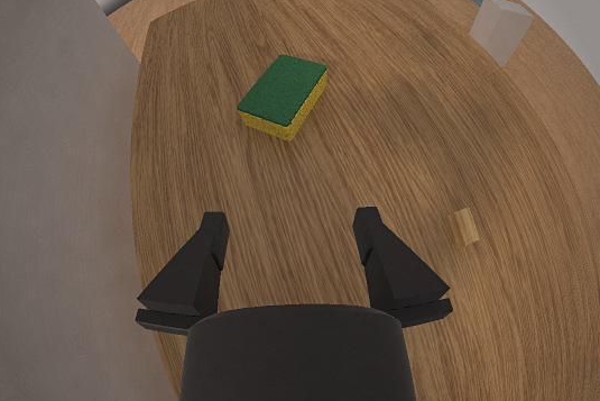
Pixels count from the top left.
Determine the axial distance between the fingertips and the block located at [463, 227]. (Unit: millimeters) A rough figure will do. Just the number. Answer: 61
In this image, how far are the gripper's fingertips from the sponge located at [284, 96] in millimeters? A rough figure will do. Just the number. Answer: 213
how far do I still have to push forward to be even with the spot at [206, 121]
(Unit: millimeters) A rough figure will do. Just the number. Answer: 244
How much distance separates the camera from the spot at [400, 119] in millimeters? A rough figure will do. Just the number. Answer: 293
How far off are the gripper fingertips from the spot at [209, 133] in millimeters? A rough figure will do. Just the number. Answer: 258
